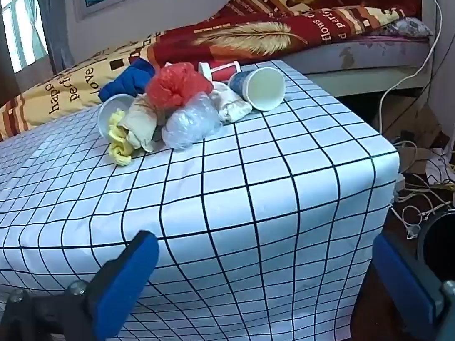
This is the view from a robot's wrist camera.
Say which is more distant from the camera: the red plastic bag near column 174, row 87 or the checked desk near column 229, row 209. The red plastic bag.
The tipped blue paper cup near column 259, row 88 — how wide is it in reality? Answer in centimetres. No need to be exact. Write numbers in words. Eight centimetres.
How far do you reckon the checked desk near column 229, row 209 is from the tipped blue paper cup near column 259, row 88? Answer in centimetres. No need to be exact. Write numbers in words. Twenty-one centimetres.
